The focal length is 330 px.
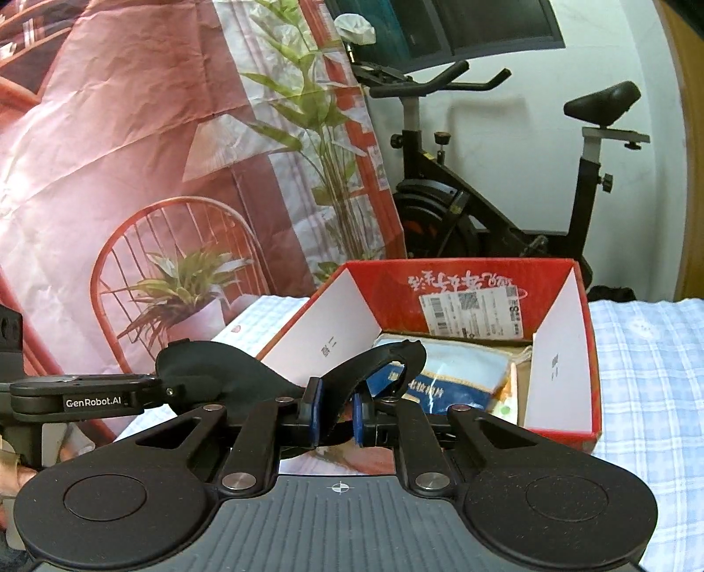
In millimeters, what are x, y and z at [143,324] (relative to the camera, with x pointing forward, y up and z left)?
(600, -34, 405)

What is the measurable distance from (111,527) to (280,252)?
79.8 centimetres

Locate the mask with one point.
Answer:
(211, 374)

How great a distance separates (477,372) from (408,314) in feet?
0.488

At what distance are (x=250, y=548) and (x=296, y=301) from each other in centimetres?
66.9

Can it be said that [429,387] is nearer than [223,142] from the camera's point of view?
Yes

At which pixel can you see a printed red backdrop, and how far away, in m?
[131,154], 0.508 m

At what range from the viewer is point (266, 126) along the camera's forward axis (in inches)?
27.43

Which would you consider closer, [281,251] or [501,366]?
[501,366]

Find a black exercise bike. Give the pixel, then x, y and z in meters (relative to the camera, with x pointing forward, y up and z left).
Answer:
[484, 211], at (0.941, 0.308, -0.467)

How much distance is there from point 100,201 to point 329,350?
52.5 cm

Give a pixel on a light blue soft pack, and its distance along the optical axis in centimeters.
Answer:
(457, 374), 31.5 centimeters

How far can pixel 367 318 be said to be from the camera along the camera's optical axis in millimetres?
467

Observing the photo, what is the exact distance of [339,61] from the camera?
2.544ft

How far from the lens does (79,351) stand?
1.670 feet

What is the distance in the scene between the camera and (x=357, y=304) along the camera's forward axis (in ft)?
1.493

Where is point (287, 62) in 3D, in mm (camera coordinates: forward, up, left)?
(681, 647, 131)

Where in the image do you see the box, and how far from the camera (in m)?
[383,281], 0.437 m

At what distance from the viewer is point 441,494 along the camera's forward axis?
5.2 centimetres

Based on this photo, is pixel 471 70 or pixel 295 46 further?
pixel 471 70

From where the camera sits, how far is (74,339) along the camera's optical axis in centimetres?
49.8

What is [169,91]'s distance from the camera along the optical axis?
51.8cm
